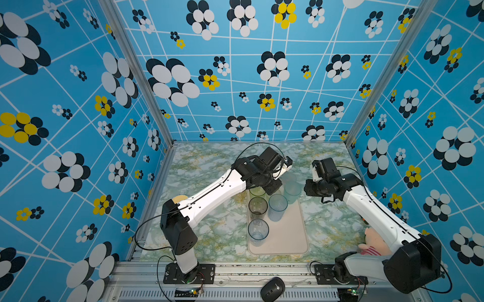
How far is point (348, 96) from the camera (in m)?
1.010
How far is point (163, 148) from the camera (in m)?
1.204
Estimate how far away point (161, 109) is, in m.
1.077
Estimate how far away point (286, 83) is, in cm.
96.3
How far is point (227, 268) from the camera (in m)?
0.780
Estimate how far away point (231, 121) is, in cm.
115.9
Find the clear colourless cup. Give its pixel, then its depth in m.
(288, 177), 0.977 m
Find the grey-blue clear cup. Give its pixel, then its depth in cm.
(258, 232), 84.2 cm
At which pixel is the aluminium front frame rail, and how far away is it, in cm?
(243, 281), 73.9 cm
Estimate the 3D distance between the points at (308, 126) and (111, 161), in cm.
105.3
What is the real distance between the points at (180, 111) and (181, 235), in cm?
84.5
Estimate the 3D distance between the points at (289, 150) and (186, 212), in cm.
86.5
